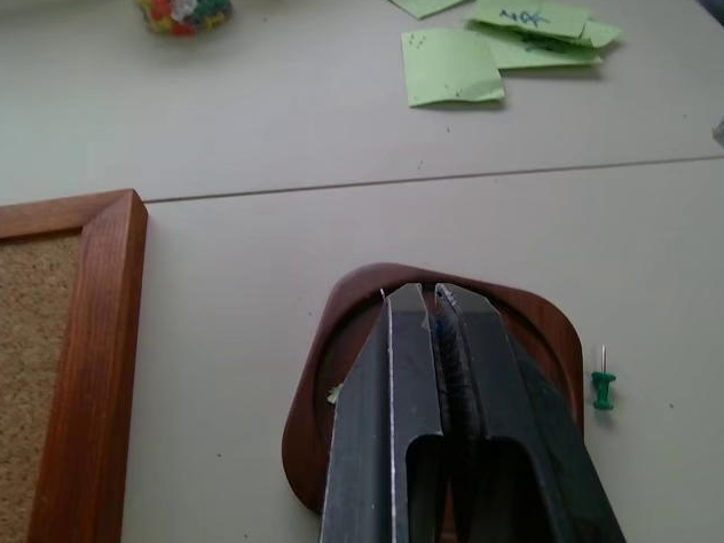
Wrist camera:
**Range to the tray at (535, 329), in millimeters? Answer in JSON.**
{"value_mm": 160}

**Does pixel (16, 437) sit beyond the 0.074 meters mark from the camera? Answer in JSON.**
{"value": true}

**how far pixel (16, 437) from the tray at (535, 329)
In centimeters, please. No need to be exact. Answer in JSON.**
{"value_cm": 17}

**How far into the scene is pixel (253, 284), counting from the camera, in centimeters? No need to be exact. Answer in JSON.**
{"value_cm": 18}

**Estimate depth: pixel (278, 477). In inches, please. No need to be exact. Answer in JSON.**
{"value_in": 6}

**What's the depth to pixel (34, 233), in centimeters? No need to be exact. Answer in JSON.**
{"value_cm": 18}

